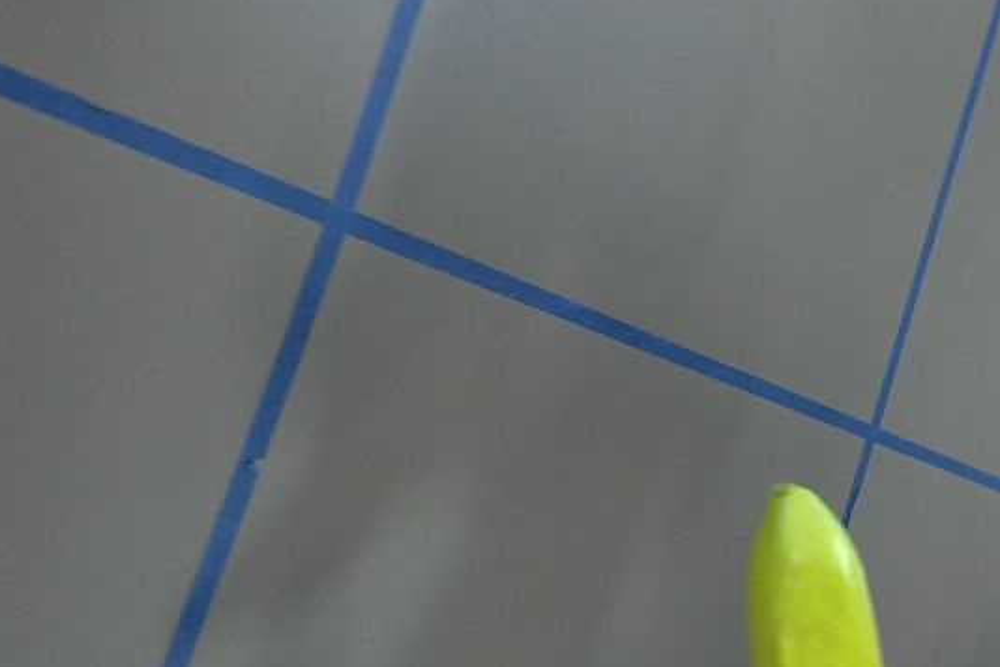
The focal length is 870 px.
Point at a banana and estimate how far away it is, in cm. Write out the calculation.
Position in the image: (813, 632)
Endpoints: (749, 631), (875, 624)
Span in pixels = sqrt((875 - 749)**2 + (631 - 624)**2) = 126 px
Actual span ~ 3.5 cm
Distance = focal length * actual span / span in pixels = 870 * 3.5 / 126 = 24.2 cm
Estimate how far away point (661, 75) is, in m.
0.439
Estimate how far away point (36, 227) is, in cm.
29.5
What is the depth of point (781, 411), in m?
0.521
